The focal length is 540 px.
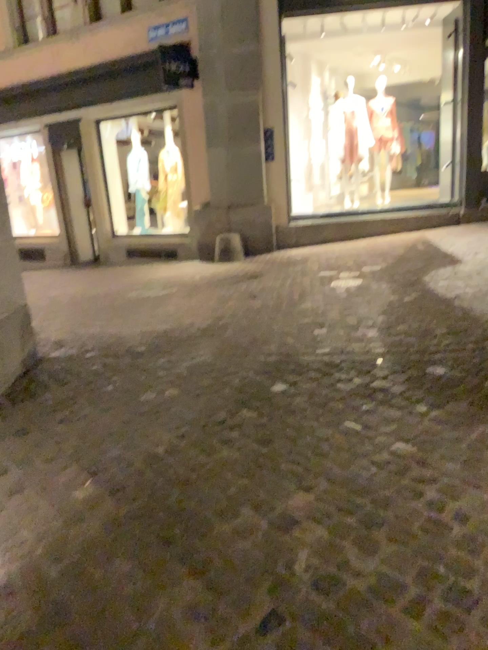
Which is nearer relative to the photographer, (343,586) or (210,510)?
(343,586)

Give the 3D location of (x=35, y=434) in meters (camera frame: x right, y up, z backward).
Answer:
(-1.07, -0.60, -2.81)

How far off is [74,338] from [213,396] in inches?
69.1

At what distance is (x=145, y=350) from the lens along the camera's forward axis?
384 centimetres

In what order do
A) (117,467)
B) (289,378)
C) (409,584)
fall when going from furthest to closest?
(289,378), (117,467), (409,584)

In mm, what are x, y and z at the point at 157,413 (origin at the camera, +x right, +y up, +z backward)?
(-441, -496, -2809)

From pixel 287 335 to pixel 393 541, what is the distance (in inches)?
83.7

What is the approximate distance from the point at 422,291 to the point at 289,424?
216 centimetres

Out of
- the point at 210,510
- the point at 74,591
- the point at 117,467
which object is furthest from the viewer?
the point at 117,467

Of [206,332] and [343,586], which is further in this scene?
[206,332]

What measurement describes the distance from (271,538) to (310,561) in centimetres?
17

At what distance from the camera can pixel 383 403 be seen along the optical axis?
2.60 metres

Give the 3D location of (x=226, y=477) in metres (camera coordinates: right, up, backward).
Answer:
(-0.07, -0.64, -2.18)

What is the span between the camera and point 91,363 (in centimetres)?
372

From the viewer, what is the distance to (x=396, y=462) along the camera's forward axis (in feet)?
6.93

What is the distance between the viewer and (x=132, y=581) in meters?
1.74

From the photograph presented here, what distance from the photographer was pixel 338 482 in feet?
6.71

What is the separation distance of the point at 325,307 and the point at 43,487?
2.53 m

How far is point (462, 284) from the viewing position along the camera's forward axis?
421cm

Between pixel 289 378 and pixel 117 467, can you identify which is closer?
pixel 117 467

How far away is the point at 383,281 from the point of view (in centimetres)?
461

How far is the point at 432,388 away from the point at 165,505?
1.42m

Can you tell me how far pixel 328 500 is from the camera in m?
1.96
